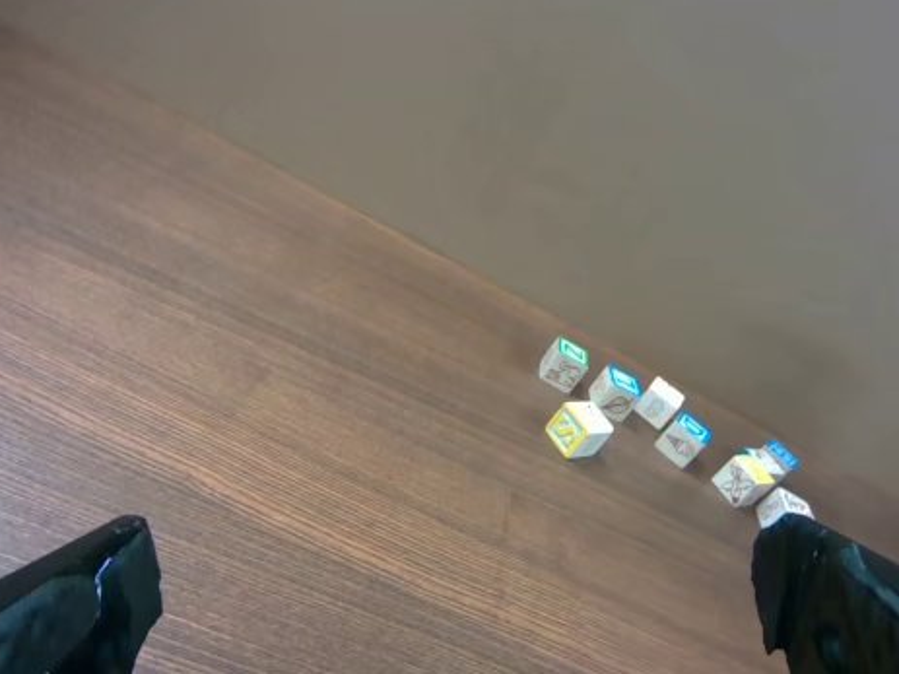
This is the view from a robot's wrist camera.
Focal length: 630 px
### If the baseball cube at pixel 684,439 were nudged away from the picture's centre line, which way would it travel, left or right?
Right

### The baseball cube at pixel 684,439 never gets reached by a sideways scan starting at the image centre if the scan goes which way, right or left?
Left

